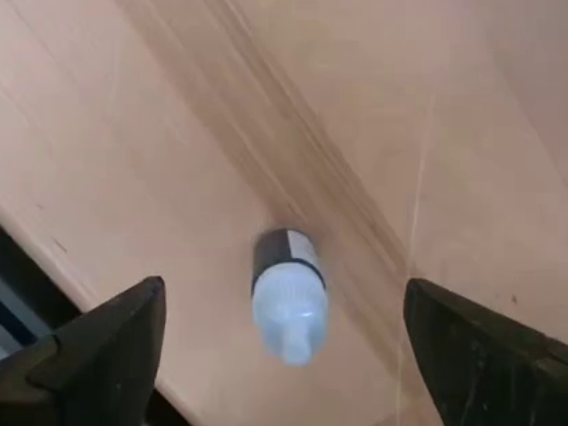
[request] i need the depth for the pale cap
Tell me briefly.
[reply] I'd say 9.2 cm.
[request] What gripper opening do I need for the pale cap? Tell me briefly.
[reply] The pale cap: about 1.5 cm.
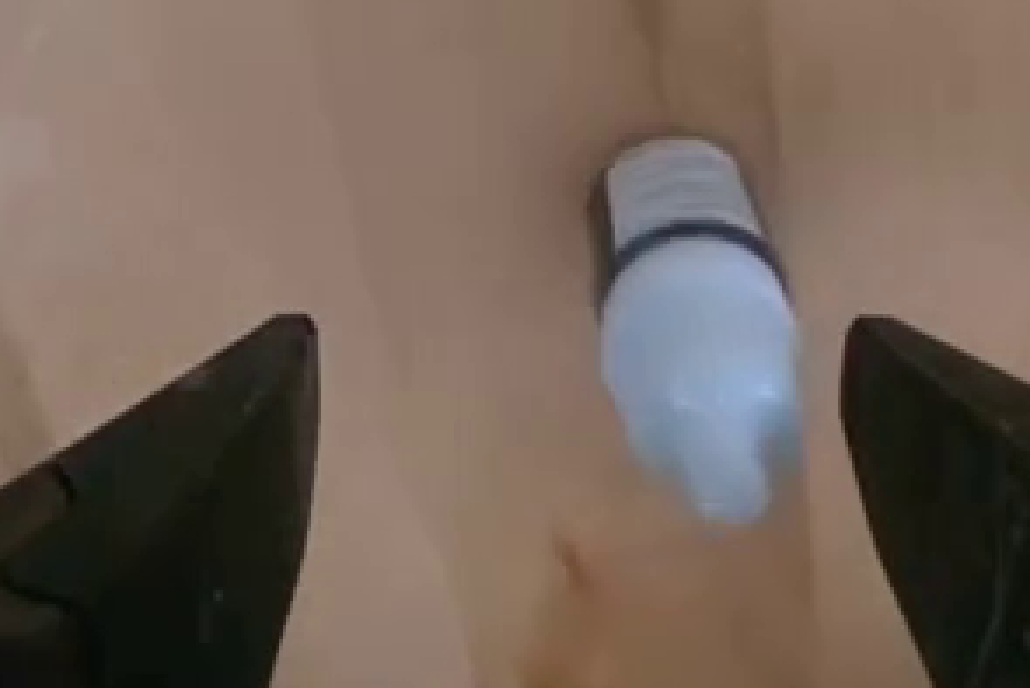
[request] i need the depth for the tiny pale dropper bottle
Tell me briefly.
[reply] I'd say 9.6 cm.
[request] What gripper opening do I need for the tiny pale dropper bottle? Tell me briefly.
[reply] The tiny pale dropper bottle: about 1.7 cm.
